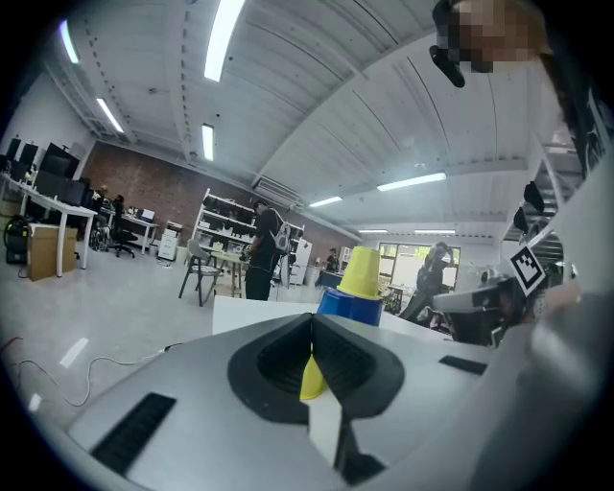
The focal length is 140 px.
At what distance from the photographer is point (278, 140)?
2292 mm

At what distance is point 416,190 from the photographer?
2.601 metres

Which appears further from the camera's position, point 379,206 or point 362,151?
point 379,206

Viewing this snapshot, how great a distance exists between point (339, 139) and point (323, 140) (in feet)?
0.853

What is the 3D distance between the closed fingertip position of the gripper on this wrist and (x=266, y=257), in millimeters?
1603

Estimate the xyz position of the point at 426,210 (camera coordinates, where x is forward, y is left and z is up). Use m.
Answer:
(3.214, -3.138, 0.919)

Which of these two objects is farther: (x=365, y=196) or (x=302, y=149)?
(x=365, y=196)

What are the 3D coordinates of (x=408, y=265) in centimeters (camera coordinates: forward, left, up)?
(458.8, -354.6, -73.6)

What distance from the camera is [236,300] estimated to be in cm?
42.6

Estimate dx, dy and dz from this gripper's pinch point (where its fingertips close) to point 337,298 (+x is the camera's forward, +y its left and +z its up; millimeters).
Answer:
(72, -29, -18)

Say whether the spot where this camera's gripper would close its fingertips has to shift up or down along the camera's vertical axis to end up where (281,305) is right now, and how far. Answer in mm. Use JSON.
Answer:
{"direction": "down", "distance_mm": 171}

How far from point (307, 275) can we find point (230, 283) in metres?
2.594

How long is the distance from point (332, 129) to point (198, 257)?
8.500 ft

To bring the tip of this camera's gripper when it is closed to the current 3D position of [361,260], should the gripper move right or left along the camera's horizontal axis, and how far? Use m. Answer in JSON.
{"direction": "right", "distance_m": 0.071}

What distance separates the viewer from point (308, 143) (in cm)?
224.5

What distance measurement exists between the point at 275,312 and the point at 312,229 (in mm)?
4628

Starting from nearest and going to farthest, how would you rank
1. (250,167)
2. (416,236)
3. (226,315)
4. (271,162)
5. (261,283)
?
(226,315) < (261,283) < (271,162) < (250,167) < (416,236)

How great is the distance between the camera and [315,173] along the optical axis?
10.301 ft

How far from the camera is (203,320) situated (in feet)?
4.168

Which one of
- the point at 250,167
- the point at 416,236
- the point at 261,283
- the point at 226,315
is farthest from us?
the point at 416,236

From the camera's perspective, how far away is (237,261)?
162.7 centimetres

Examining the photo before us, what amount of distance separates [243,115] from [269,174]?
1.807 meters

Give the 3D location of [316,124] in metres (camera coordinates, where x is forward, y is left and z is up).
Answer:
(1.799, -0.102, 1.806)

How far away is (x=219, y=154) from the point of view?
9.635ft

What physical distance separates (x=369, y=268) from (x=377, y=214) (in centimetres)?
485.4

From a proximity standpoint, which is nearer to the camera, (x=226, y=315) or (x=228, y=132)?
(x=226, y=315)

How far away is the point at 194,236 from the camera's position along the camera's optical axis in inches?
117.88
